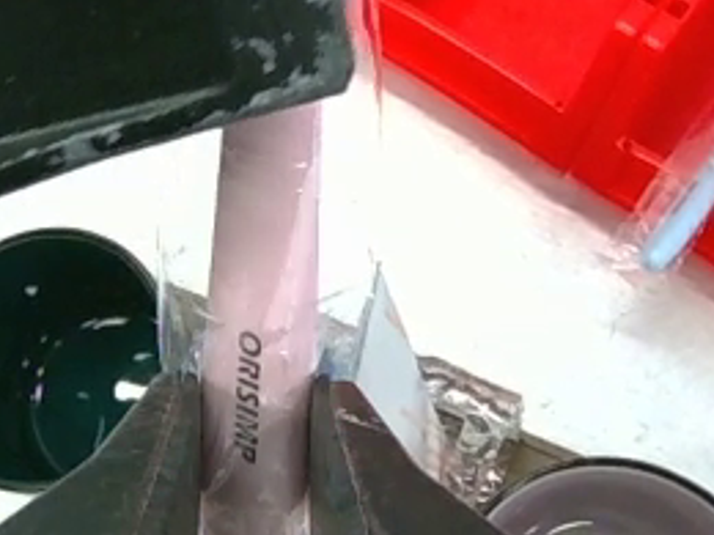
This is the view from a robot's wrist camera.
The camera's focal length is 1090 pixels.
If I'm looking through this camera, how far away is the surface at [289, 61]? 10.7 centimetres.
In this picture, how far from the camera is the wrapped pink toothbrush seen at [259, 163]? 13.0 centimetres.
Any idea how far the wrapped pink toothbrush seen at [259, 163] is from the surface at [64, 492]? 4.9 centimetres.
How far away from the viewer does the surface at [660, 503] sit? 31.6 centimetres.
